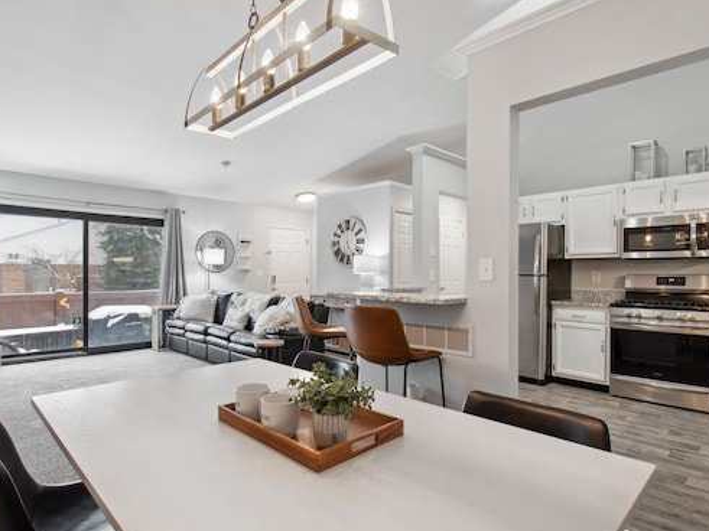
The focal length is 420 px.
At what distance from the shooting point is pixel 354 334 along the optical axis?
9.02 feet

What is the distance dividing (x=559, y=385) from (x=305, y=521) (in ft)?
14.8

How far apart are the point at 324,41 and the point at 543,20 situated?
6.30 ft

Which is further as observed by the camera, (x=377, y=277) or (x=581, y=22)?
(x=377, y=277)

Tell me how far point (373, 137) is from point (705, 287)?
391 centimetres

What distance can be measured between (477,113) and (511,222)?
2.37 feet

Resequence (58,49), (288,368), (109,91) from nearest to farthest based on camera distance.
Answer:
(288,368), (58,49), (109,91)

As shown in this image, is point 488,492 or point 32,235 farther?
point 32,235

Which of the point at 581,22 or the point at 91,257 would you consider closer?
the point at 581,22

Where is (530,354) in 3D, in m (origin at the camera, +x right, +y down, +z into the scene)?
(1.91, 0.97, 4.66)

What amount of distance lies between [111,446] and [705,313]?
4.49 metres

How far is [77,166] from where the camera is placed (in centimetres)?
515

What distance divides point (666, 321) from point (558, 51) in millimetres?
2842

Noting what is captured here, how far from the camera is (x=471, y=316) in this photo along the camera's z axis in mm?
2640

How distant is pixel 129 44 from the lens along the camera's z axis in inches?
130

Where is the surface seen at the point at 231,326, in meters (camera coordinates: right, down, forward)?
(-1.60, 0.80, 5.37)

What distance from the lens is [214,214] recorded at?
7075 mm

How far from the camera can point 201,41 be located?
3400mm

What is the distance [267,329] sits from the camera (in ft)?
15.9

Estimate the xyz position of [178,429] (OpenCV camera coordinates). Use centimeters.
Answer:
(-53, 49, 122)

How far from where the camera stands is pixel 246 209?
7501 mm

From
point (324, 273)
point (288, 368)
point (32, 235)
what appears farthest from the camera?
point (324, 273)

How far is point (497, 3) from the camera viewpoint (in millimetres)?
3407
